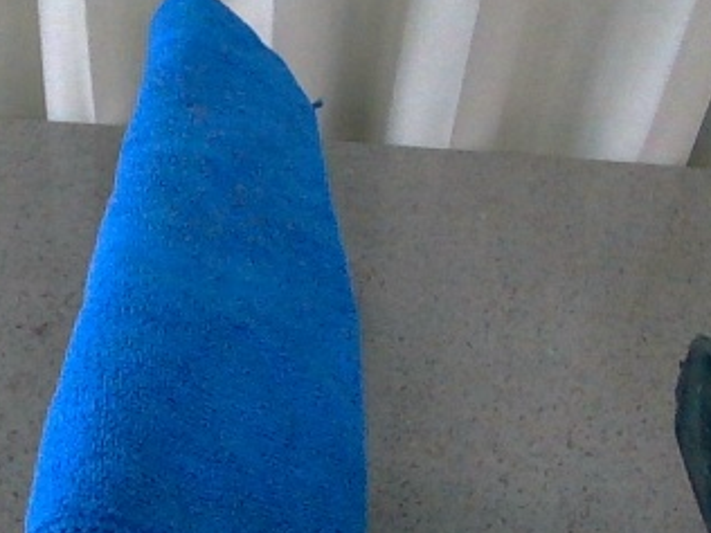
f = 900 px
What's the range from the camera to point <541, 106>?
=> 0.75 m
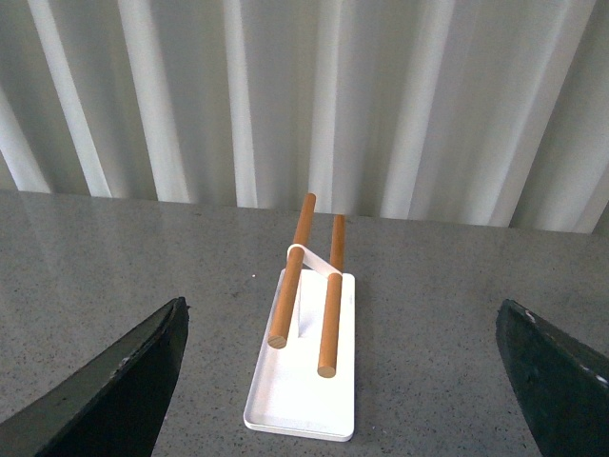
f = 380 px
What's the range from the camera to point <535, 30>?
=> 0.54 m
